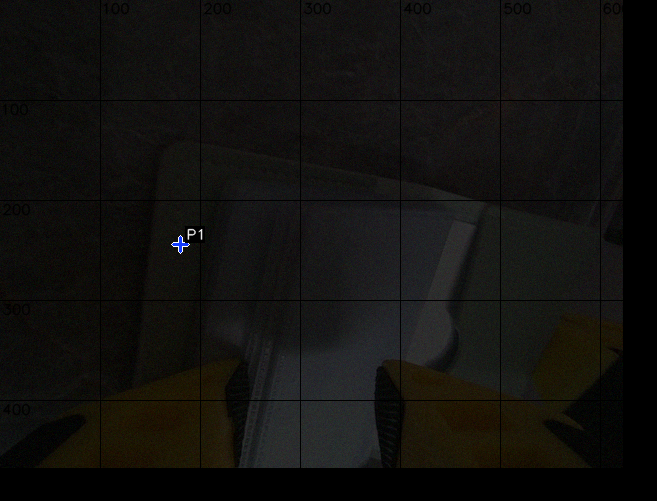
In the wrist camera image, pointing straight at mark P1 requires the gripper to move up.
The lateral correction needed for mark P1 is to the left.
